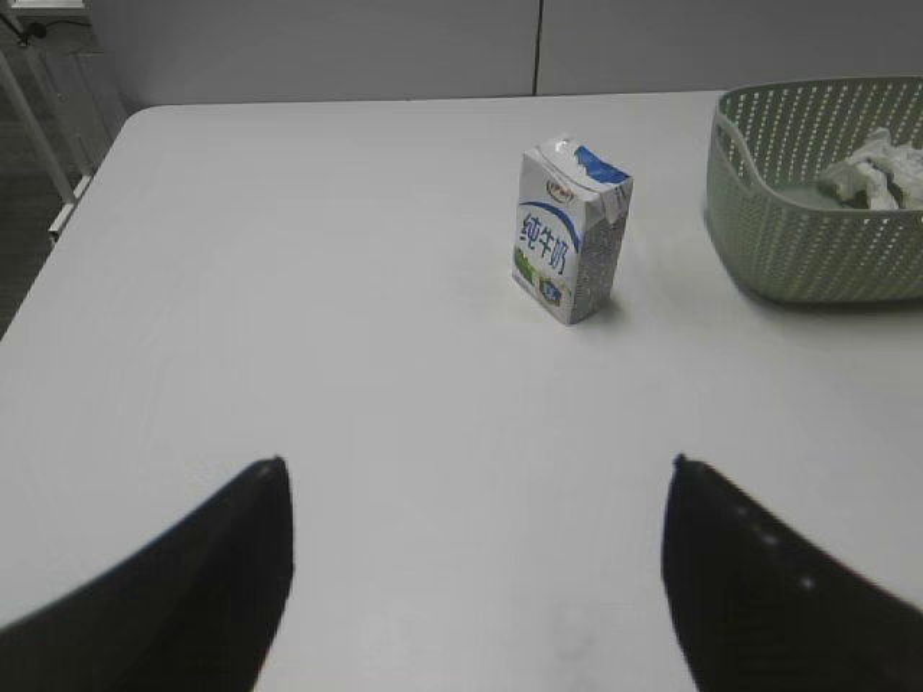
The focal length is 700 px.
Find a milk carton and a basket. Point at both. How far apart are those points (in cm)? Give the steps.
Milk carton: pixel (574, 198), depth ≈ 42.6 cm
Basket: pixel (796, 251), depth ≈ 44.9 cm
Difference across the image ≈ 14.6 cm
Depth difference = 44.9 - 42.6 = 2.3 cm
Distance = √(difference across the image² + depth difference²) = √(14.6² + 2.3²) = 14.8 cm
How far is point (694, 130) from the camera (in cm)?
68.1
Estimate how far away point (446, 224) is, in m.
0.576
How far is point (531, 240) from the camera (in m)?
0.481
